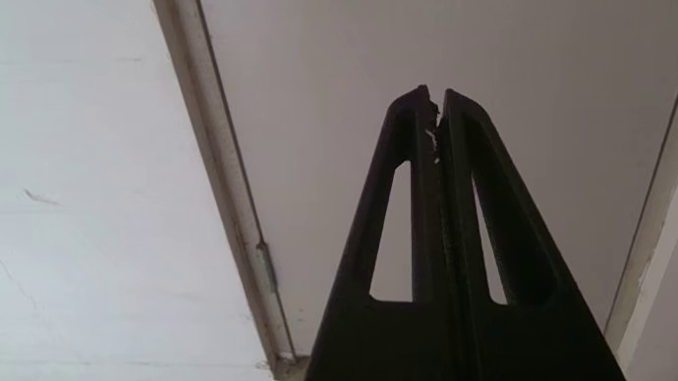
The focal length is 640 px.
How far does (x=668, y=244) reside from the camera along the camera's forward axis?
796 mm

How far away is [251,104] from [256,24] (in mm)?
106

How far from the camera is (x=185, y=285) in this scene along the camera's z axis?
916 mm

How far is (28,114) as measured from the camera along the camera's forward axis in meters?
0.713

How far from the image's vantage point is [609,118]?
69.1 centimetres

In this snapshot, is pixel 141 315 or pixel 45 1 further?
pixel 141 315

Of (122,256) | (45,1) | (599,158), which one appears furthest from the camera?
(122,256)

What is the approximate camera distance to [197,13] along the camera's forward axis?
0.641 metres

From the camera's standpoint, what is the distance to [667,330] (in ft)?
2.970

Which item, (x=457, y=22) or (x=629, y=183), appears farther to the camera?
(x=629, y=183)

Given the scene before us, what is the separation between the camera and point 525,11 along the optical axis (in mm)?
607

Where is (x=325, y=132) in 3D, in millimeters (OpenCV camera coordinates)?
(-15, -69, 740)

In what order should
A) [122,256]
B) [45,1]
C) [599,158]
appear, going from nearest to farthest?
[45,1] → [599,158] → [122,256]

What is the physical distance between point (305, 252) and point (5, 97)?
414mm

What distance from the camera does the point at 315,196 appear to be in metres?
0.816

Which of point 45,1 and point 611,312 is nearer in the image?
point 45,1

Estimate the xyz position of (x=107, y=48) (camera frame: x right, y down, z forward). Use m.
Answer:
(-0.232, -0.144, 0.643)

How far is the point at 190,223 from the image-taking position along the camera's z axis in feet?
2.693

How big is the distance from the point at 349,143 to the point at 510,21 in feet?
0.774

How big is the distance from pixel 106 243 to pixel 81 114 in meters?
0.217

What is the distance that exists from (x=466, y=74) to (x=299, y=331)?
542mm

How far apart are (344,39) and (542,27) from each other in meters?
0.201

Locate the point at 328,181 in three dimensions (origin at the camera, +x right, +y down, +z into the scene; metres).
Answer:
(-0.013, -0.013, 0.794)
